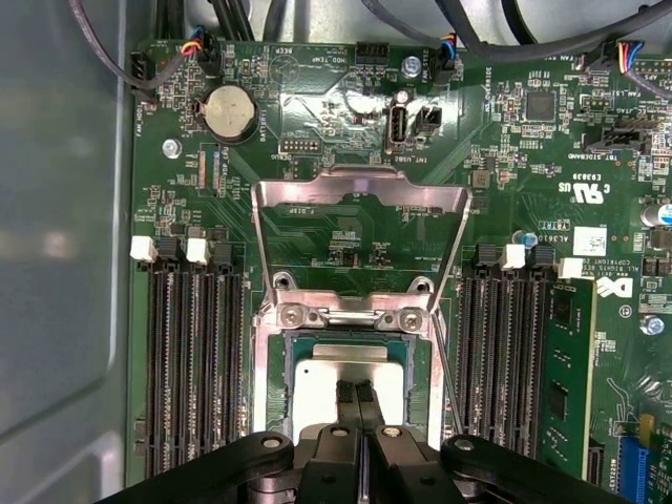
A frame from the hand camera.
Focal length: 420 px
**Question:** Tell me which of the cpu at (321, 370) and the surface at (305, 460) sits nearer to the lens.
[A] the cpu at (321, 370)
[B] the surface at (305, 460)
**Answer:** [B]

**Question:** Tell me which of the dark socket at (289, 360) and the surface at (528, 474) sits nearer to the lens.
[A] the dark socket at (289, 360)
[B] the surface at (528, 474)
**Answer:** [B]

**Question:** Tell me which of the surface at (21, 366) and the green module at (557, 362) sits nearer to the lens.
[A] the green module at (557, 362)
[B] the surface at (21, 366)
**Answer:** [B]

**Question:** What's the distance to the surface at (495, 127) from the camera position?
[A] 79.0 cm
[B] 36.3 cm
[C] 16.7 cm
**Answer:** [C]

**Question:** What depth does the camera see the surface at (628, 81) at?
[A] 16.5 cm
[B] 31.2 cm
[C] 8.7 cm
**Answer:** [A]

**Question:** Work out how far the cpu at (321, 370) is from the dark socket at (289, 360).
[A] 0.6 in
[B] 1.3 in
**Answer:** [A]

